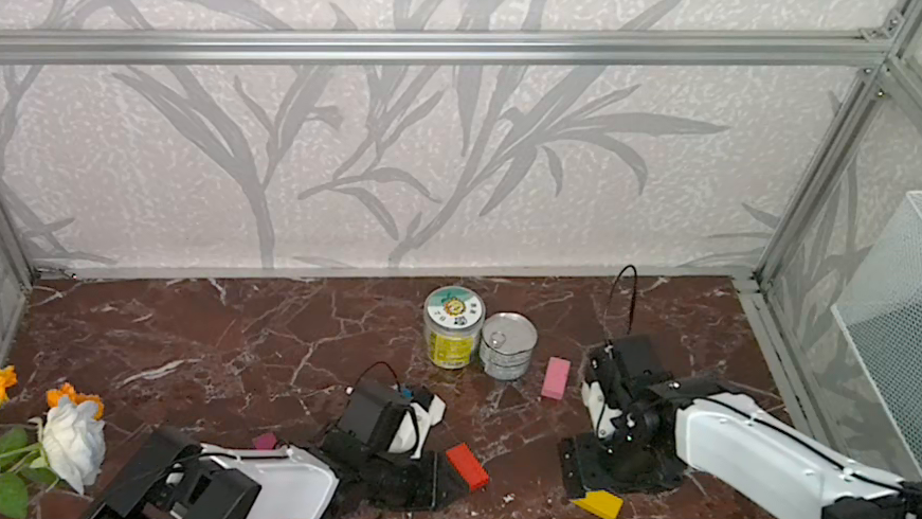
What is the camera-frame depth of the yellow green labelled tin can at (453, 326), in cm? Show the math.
Edge pixels: (453, 282), (453, 371)
Real size ≈ 12.6 cm
Size in the image = 371 − 282 = 89 px
Focal length ≈ 780 px
Distance from the camera = focal length × real size / size in the image = 780 × 12.6 / 89 = 110.4 cm
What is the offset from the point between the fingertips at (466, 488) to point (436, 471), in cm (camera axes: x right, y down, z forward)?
-4.5, -3.6, -9.2
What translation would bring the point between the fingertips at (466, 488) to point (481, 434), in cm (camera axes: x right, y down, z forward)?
3.2, -5.5, 9.1
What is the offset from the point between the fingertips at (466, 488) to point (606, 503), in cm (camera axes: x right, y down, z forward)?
17.7, 2.2, 1.8
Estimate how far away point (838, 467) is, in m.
0.542
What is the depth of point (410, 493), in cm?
86.9
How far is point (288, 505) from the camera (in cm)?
67.9
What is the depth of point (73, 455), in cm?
71.0
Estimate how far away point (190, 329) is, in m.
1.169
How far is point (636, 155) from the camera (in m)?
1.115
